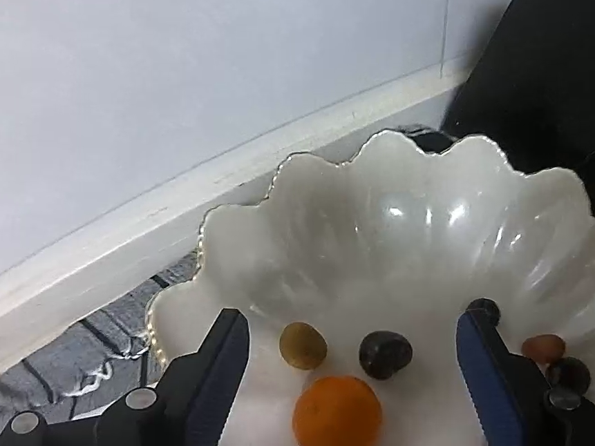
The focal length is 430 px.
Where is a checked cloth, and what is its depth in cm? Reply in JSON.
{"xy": [33, 382], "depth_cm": 22.2}
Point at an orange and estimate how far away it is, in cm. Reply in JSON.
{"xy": [337, 420], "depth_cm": 18.2}
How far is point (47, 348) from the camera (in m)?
0.239
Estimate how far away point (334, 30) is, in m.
0.272
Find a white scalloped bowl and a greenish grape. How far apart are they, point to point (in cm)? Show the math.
White scalloped bowl: at (413, 223), depth ≈ 27.8 cm
Greenish grape: at (303, 345), depth ≈ 22.6 cm
Offset across the image ≈ 9.5 cm
Depth offset = 27.8 - 22.6 = 5.2 cm
Straight-line distance = √(offset across the image² + depth offset²) = √(9.5² + 5.2²) = 10.8 cm
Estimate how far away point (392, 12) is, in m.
0.287
